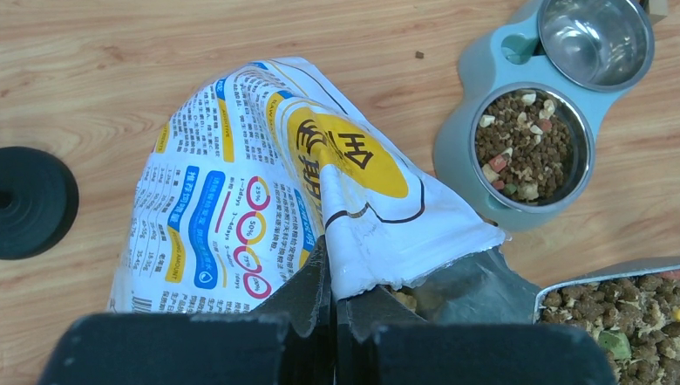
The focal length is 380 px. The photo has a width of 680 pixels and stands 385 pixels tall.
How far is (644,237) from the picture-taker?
16.94 inches

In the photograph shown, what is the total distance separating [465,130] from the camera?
14.86 inches

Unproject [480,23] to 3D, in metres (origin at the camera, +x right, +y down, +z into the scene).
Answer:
(0.167, -0.201, 0.451)

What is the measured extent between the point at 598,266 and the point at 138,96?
0.54 m

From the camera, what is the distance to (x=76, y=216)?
36.7cm

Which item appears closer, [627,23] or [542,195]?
[542,195]

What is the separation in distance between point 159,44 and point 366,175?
361mm

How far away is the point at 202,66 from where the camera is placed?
40.5cm

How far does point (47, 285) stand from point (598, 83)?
614mm

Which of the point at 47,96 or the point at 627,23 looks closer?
the point at 47,96

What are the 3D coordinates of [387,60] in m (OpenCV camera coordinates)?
(0.054, -0.149, 0.430)

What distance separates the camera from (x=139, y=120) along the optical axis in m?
0.39

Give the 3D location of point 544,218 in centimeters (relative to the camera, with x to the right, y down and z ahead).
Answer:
(21.2, 2.7, 38.9)

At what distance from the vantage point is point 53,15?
396 millimetres

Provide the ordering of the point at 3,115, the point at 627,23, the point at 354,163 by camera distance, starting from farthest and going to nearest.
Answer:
the point at 627,23 > the point at 3,115 > the point at 354,163

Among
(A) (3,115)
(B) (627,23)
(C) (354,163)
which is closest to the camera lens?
(C) (354,163)

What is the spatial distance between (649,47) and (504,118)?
0.19m

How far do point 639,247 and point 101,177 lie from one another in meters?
0.59

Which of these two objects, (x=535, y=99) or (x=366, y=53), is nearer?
(x=535, y=99)

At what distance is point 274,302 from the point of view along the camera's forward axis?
84mm

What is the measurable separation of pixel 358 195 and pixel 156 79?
35.2cm

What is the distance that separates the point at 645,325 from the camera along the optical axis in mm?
413

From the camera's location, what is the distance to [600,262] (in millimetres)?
420
